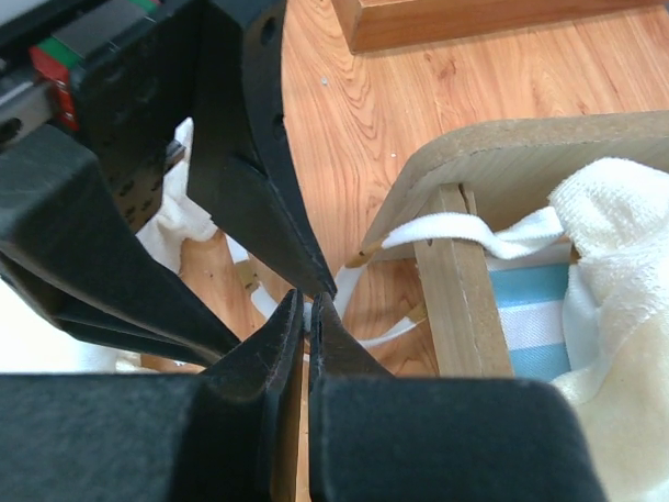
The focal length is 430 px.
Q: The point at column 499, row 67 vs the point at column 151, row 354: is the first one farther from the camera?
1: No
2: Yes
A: 2
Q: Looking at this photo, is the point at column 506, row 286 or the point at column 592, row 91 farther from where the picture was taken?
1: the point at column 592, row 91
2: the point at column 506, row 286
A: 1
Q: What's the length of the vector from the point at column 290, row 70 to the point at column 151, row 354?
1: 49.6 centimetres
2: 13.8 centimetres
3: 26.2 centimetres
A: 3
